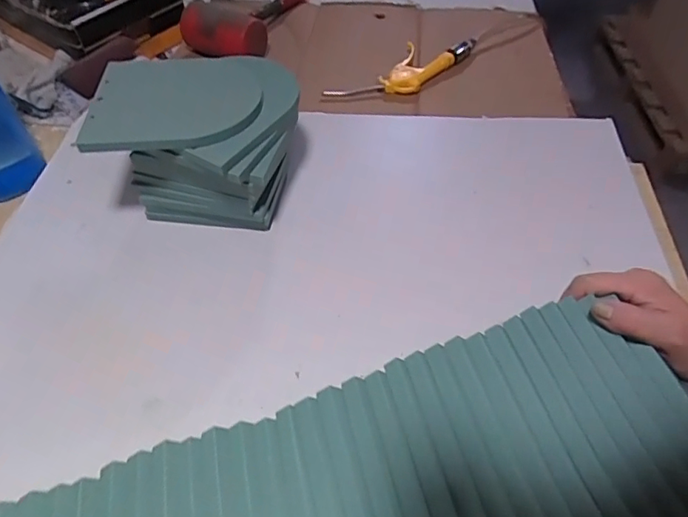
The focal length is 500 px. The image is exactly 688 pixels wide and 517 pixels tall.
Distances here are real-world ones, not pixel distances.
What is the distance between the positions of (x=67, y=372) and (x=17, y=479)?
0.106 meters

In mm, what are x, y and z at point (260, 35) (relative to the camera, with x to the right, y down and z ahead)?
(-140, -372, 840)

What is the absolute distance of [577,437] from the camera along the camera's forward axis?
0.322 meters

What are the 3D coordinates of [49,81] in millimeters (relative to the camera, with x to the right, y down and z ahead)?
(-446, -269, 763)

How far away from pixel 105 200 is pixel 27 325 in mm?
180

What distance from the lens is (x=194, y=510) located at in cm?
28.7

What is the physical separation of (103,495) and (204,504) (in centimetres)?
5.8

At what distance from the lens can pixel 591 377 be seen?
346 mm

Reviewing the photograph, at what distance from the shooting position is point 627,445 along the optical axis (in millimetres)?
316

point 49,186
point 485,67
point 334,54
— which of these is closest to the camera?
point 49,186

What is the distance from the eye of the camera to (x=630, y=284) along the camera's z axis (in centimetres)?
37.7

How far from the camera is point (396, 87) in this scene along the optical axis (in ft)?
2.604

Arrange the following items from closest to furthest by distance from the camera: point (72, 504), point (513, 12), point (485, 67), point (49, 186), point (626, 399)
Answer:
point (72, 504) → point (626, 399) → point (49, 186) → point (485, 67) → point (513, 12)

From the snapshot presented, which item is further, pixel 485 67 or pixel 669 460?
pixel 485 67

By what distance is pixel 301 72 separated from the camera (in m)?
1.375

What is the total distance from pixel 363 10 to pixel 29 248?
0.842 metres

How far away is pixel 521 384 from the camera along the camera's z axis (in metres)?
0.344

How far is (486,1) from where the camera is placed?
1090 millimetres

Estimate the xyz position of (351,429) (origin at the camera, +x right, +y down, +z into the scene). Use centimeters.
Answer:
(0.4, 10.7, 31.6)

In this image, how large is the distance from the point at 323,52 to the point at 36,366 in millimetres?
1043

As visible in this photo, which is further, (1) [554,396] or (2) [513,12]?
(2) [513,12]

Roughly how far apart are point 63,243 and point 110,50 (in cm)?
38.5
